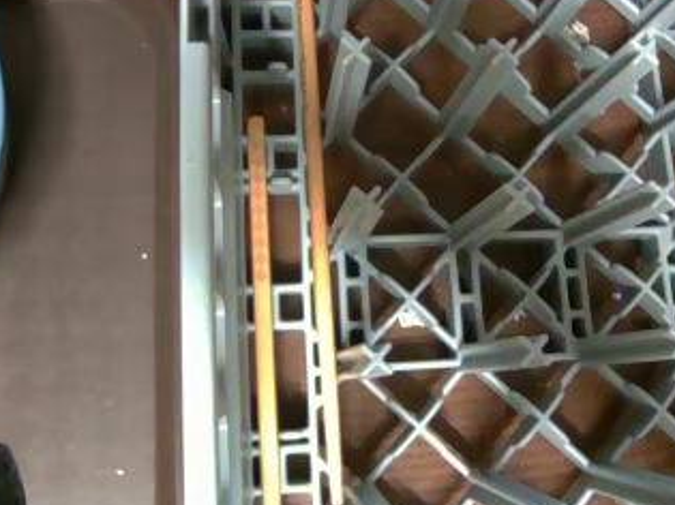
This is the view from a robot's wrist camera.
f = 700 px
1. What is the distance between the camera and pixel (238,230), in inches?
11.0 in
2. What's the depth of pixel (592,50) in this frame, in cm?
32.2 cm
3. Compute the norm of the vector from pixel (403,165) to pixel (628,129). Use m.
0.115 m
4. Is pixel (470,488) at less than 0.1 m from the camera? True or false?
false
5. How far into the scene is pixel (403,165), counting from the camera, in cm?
32.2 cm
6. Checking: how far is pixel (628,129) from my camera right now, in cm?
33.7 cm
